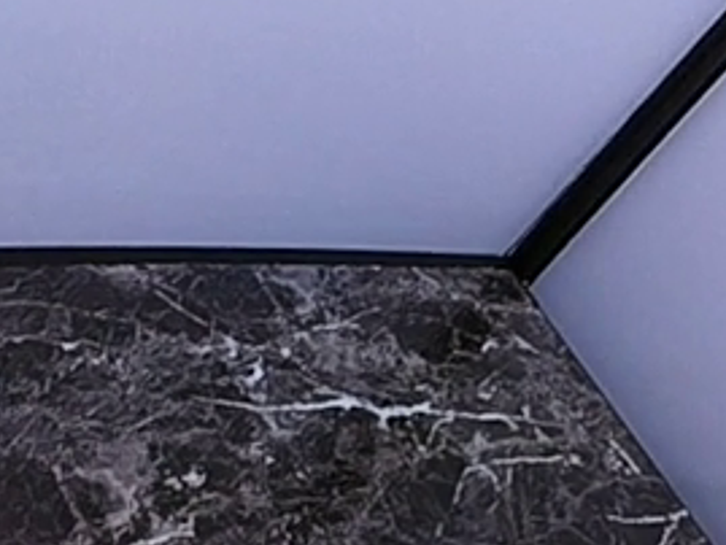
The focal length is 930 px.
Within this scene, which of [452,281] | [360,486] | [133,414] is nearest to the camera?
[133,414]

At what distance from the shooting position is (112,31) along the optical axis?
51.3 centimetres

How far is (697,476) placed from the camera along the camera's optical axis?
2.742 ft

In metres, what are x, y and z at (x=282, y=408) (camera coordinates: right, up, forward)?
(-0.053, -0.087, 0.593)

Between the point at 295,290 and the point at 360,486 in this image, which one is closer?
the point at 360,486

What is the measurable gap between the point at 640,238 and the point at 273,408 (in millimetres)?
469

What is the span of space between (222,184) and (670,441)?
1.644 feet

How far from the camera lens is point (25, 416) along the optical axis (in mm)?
481

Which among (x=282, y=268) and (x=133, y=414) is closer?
(x=133, y=414)

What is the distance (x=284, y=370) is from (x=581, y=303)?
429 millimetres

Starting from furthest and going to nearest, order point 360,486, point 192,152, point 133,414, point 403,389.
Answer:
point 403,389 → point 192,152 → point 360,486 → point 133,414

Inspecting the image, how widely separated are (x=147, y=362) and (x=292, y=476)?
0.114m

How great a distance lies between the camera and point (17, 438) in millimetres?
468

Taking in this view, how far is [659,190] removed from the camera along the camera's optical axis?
2.903ft

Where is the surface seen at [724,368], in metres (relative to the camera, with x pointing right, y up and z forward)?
(0.340, -0.086, 0.823)

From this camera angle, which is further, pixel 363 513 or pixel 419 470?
pixel 419 470

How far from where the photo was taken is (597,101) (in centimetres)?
82.4

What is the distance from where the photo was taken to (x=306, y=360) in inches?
25.29

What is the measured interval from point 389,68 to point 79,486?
0.363 meters

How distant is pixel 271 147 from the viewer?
0.660 meters

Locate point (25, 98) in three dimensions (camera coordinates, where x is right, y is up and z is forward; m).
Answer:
(-0.197, 0.104, 0.514)

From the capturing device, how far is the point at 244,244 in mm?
728

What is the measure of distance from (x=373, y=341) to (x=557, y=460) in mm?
176
